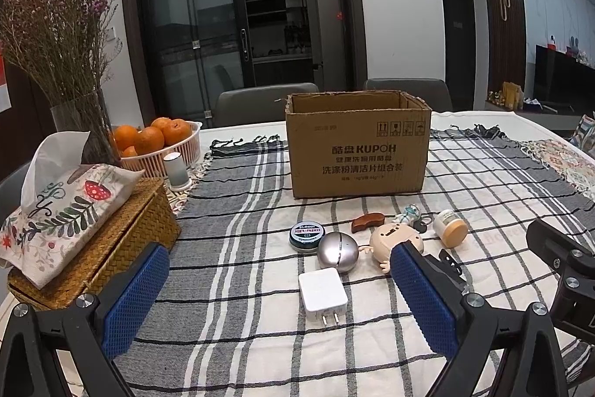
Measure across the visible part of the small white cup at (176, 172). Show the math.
Real size: about 8.3 cm
Endpoints: (169, 152), (183, 190)
Apparent size = sqrt((183 - 169)^2 + (190 - 152)^2) = 40 px
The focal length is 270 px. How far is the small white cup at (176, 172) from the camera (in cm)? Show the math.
Depth = focal length * real size / apparent size = 270 * 8.3 / 40 = 56.0 cm
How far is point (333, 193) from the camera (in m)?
0.44
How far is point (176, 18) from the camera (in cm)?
153.7
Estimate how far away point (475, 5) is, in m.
2.01
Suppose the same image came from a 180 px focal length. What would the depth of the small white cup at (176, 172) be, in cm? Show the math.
Depth = focal length * real size / apparent size = 180 * 8.3 / 40 = 37.4 cm
